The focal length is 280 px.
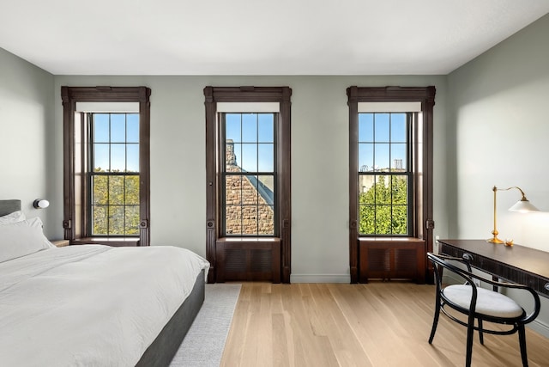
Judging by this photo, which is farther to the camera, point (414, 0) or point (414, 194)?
point (414, 194)

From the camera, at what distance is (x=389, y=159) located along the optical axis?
403cm

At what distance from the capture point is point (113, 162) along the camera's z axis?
158 inches

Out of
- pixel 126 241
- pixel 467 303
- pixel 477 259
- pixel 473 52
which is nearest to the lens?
pixel 467 303

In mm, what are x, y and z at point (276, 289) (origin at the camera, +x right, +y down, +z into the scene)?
(28, 1378, 3604)

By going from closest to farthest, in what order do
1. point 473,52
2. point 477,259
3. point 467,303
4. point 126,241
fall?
point 467,303 < point 477,259 < point 473,52 < point 126,241

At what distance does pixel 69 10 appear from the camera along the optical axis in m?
2.43

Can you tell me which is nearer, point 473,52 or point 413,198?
point 473,52

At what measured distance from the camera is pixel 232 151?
4047 millimetres

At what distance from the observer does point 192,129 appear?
152 inches

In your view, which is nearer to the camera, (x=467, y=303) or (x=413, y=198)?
(x=467, y=303)

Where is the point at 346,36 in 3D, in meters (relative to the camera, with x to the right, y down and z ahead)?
(0.75, -1.51, 2.84)

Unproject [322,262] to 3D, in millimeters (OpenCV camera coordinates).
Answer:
(678, 1104, 3859)

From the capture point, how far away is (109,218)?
4020 millimetres

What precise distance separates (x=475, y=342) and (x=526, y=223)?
4.13 feet

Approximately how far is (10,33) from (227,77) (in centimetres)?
229

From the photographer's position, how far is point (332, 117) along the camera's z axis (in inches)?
152

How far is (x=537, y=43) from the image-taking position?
2596mm

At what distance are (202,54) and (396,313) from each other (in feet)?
11.9

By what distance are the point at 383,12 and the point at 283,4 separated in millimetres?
896

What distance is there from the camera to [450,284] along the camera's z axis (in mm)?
3805

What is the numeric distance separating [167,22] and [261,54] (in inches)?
42.1

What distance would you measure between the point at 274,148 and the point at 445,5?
8.02 ft
